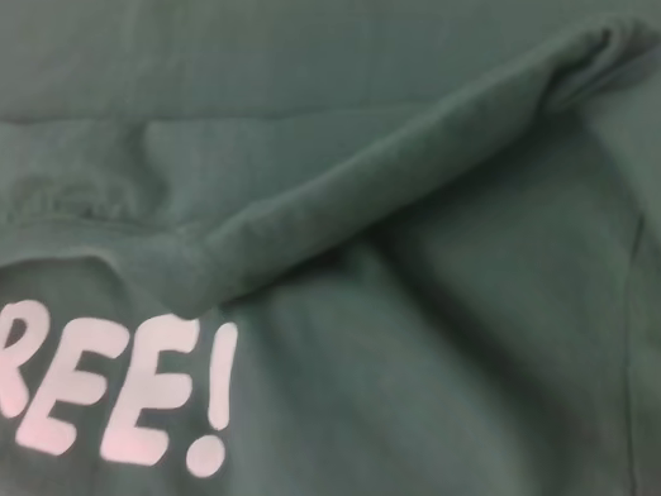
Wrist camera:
- How far into the scene is the lettering seen at 98,386, counting from the camera (millimeters)?
- 291 mm from the camera.
- i need the depth for the surface at 434,390
In millimeters, please.
- Its depth is about 230 mm.
- Let me know the depth of the surface at 47,433. In millimeters, please.
- 293 mm from the camera.
- Which would the camera see as farther away: the surface at 66,44 or the surface at 250,143?
- The surface at 66,44 is further.
- Looking at this photo, what's the depth of the surface at 132,179 (millimeters)?
- It's roughly 325 mm from the lens.
- Estimate the camera's range to the surface at 632,76. In millimeters, please.
- That's 229 mm.
- Distance of the surface at 47,433 relative to the lettering seen at 98,386 (millimeters)?
- Around 26 mm.
